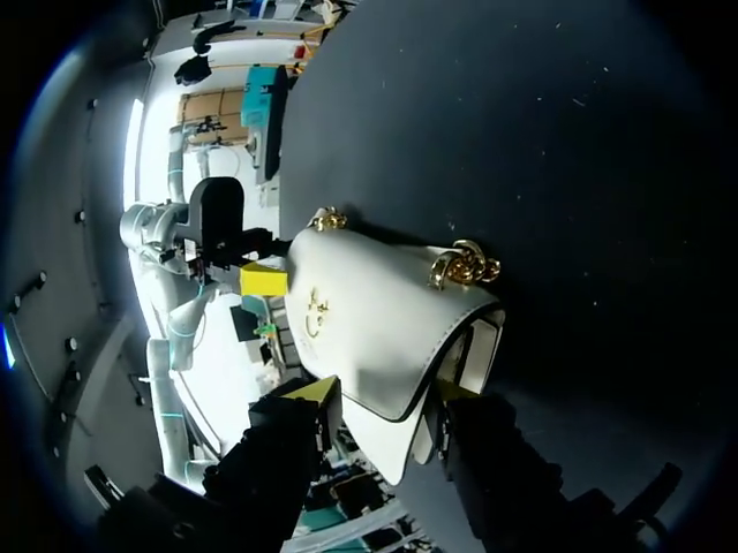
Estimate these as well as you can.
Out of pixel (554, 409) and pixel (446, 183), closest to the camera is pixel (554, 409).
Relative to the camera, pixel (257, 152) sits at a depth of 132 cm.
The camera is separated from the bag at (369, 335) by 12 cm.
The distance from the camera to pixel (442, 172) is 13 cm.
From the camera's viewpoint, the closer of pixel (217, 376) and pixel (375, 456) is pixel (375, 456).
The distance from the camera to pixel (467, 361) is 11 cm.
